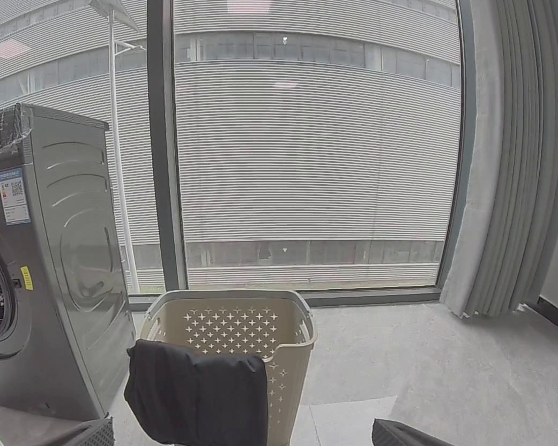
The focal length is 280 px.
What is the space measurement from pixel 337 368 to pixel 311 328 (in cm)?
47.2

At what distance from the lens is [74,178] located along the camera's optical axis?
1.894ft

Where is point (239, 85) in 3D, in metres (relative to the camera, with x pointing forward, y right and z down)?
(1.138, -0.151, -0.584)

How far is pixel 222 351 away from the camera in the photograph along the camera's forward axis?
29.01 inches

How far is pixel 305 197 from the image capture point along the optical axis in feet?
4.278

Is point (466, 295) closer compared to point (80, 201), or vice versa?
point (80, 201)

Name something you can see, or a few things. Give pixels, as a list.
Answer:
- basket (290, 344)

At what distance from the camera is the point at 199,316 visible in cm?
70.6

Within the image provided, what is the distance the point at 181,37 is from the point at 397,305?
1618 millimetres

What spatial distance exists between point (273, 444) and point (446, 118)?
1.581 metres

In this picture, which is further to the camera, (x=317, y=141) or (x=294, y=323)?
(x=317, y=141)

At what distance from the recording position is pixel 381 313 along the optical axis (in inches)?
51.87

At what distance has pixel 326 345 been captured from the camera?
1.037m

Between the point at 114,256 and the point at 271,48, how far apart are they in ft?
3.369

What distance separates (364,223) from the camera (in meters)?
1.388

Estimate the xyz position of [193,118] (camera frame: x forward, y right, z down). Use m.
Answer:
(1.134, -0.347, -0.454)

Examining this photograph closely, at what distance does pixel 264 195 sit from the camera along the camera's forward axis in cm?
127.0

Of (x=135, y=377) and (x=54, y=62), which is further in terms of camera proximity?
(x=54, y=62)
